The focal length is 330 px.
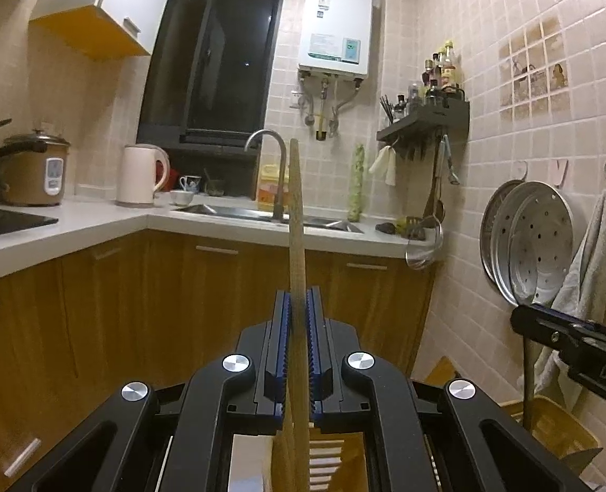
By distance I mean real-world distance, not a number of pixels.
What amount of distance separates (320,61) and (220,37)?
25.10 inches

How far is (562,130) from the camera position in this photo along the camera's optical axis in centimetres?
50.2

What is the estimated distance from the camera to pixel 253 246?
106.9 cm

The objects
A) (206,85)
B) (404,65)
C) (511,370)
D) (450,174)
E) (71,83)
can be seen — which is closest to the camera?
(511,370)

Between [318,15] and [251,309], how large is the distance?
4.654ft

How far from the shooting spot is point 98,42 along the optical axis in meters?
0.982

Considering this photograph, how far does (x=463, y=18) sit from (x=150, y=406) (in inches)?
53.03

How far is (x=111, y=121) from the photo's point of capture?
1.263 m

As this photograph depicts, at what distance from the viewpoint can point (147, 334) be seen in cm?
111.5

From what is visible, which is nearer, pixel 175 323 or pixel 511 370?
pixel 511 370

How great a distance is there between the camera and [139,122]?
157.6 centimetres

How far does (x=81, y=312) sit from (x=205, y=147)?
1148 mm

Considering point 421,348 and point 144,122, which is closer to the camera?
point 421,348

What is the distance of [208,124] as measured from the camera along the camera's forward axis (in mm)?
1600

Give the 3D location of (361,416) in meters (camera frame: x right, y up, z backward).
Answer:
(0.014, -0.042, -0.071)

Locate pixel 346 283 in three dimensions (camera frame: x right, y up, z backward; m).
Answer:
(0.148, -0.129, -1.107)

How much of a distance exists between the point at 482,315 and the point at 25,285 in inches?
43.45

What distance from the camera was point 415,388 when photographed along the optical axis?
3.05 inches

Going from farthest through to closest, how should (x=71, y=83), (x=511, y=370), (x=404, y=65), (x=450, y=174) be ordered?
(x=404, y=65) → (x=71, y=83) → (x=450, y=174) → (x=511, y=370)

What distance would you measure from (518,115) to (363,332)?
0.882m

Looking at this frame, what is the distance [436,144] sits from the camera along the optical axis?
100.3 cm

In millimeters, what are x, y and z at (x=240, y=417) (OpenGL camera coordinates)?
(-15, -41, -68)

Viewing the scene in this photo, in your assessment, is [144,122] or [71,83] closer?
[71,83]
